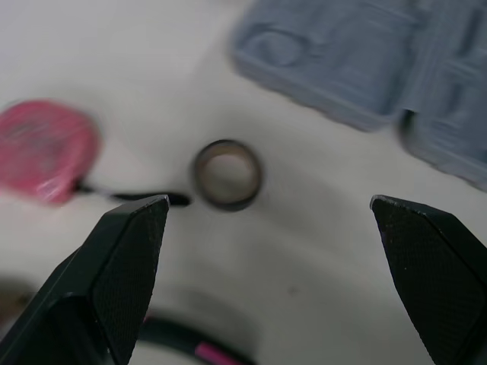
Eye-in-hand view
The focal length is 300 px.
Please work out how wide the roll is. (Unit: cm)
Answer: approx. 4.2 cm
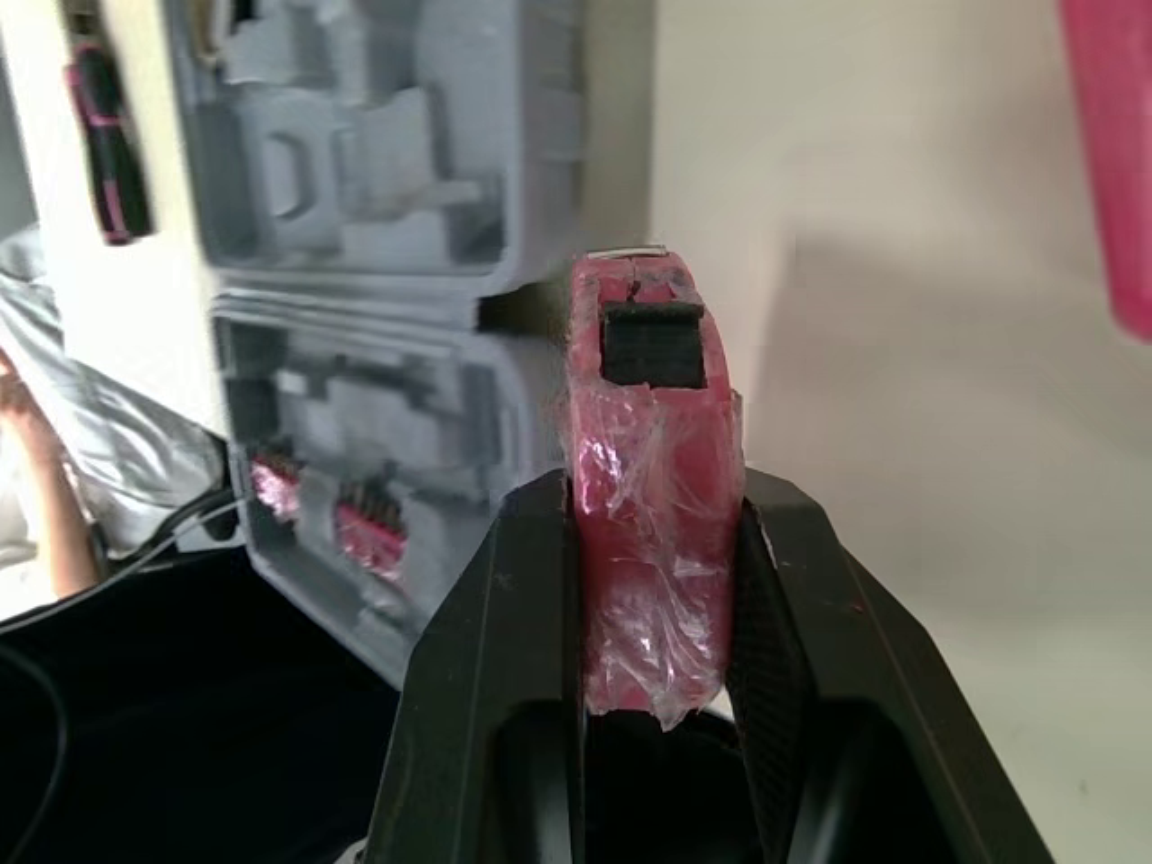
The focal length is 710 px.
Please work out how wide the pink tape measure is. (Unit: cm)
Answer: approx. 1.8 cm
